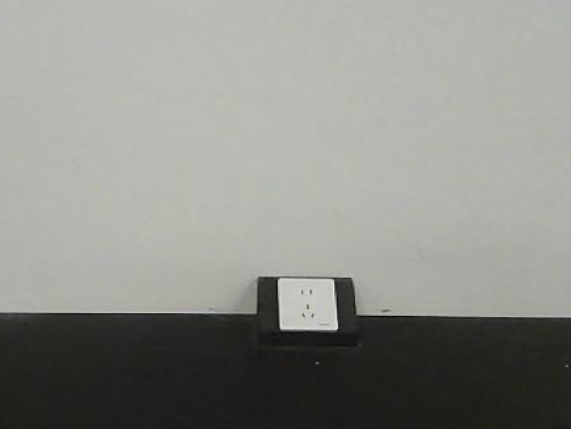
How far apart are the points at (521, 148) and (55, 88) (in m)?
0.657
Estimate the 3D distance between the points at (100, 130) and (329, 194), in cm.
33.8
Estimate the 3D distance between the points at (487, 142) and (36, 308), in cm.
72.4
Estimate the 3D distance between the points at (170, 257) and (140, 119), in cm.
21.4
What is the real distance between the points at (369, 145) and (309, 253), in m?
0.184
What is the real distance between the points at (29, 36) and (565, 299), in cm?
87.8
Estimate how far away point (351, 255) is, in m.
0.982
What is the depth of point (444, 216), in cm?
95.7
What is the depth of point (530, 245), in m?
0.984
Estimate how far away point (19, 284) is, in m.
1.015
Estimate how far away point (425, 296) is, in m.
1.009
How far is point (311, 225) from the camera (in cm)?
96.6
